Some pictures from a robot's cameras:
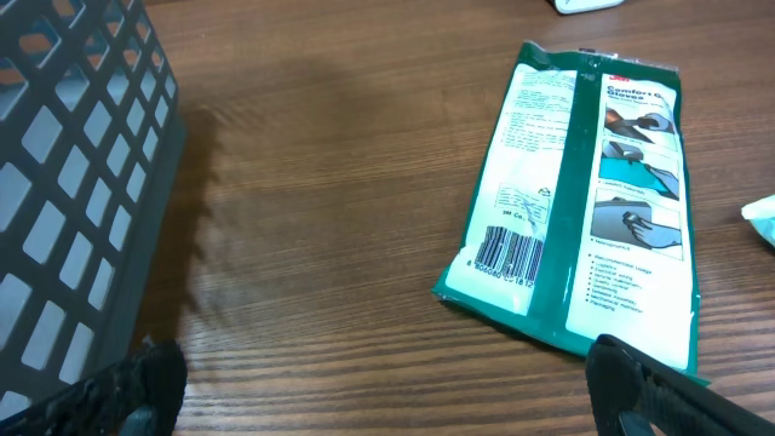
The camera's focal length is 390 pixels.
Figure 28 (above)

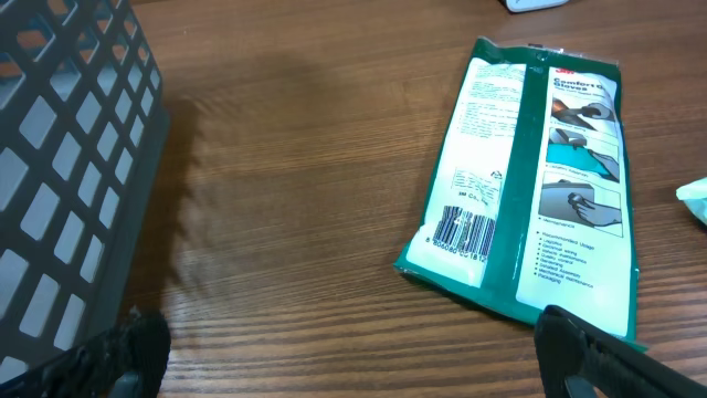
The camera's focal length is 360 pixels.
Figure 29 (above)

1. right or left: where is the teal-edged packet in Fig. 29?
Right.
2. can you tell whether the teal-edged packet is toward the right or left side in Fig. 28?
Right.
